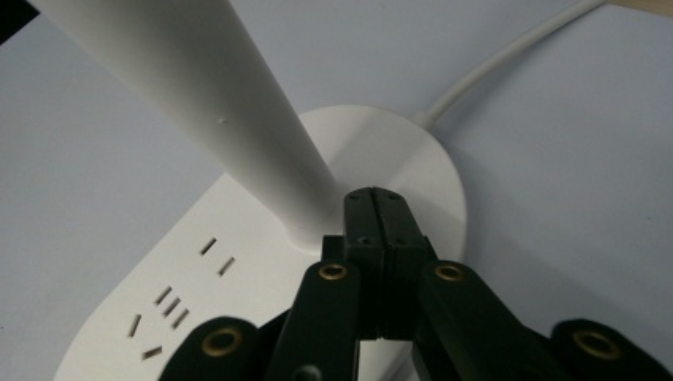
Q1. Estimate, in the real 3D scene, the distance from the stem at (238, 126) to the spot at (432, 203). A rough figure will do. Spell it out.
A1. seven centimetres

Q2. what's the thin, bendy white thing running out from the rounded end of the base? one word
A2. cord

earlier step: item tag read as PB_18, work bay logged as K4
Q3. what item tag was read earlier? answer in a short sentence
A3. the item tag was PB_18.

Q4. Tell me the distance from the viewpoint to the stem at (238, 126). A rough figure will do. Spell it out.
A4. seven centimetres

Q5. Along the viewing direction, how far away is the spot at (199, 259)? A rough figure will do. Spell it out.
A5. thirteen centimetres

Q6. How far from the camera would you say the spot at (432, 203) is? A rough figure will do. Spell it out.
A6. twelve centimetres

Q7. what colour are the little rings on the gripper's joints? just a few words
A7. brassy gold

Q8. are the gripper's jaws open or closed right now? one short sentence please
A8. the gripper is closed.

